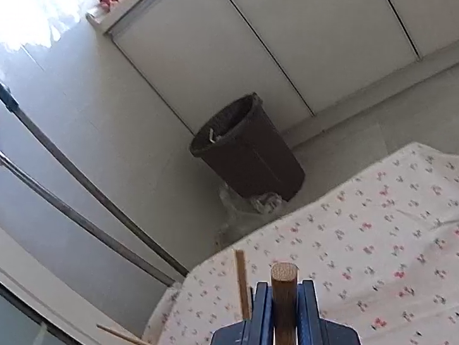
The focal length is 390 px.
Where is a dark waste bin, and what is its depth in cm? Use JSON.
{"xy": [241, 143], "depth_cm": 104.8}
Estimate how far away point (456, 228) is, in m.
0.43
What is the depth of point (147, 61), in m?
1.18
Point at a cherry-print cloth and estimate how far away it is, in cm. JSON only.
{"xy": [420, 254], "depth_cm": 43.5}
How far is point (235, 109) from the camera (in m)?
1.22
